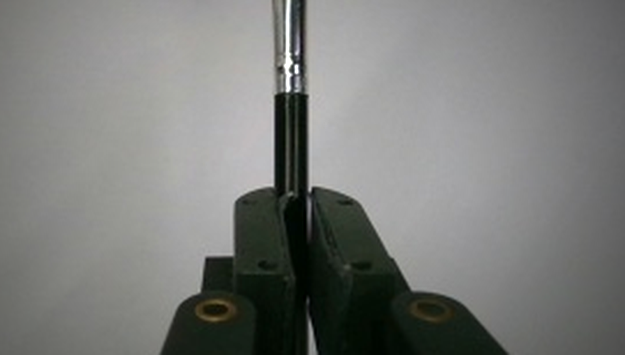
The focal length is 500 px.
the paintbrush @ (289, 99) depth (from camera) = 91 mm
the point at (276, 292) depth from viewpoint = 74 mm
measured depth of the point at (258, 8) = 219 mm
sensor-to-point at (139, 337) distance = 162 mm
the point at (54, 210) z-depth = 180 mm
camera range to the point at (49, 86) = 204 mm
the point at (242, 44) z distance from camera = 211 mm
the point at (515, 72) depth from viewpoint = 204 mm
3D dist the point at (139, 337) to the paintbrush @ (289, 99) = 113 mm
